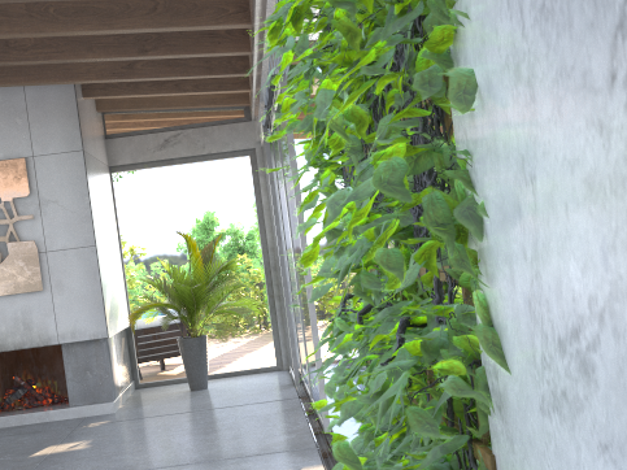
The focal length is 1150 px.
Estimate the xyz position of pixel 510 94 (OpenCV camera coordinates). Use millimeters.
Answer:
(177, -126, 1053)

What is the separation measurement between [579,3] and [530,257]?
0.29 m

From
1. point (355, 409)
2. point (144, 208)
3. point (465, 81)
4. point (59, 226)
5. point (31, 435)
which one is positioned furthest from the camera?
point (144, 208)

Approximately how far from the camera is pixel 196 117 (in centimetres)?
1382

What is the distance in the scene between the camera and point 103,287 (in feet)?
38.3

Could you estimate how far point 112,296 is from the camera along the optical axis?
12324mm

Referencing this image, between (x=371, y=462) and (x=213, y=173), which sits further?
(x=213, y=173)

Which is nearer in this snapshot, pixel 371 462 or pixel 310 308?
pixel 371 462

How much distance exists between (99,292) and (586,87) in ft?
36.2

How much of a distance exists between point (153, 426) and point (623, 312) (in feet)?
31.9

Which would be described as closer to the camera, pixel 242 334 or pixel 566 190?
pixel 566 190

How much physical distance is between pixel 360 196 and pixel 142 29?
7692mm

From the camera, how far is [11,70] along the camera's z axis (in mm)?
10975

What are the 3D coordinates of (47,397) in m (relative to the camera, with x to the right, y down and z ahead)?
(-2.83, 1.73, 12.07)

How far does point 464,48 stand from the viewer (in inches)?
48.5

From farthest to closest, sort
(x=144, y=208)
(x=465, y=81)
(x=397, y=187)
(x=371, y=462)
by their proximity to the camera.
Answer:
(x=144, y=208)
(x=371, y=462)
(x=397, y=187)
(x=465, y=81)

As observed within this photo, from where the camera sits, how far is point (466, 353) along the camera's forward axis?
138 centimetres

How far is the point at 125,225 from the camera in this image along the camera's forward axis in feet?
45.1

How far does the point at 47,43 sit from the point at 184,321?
396 centimetres

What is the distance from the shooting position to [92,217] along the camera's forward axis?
11598mm

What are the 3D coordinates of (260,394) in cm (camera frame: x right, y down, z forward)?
(-54, 163, 1168)

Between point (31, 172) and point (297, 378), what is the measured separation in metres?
3.44

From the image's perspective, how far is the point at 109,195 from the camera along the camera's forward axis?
13.4m
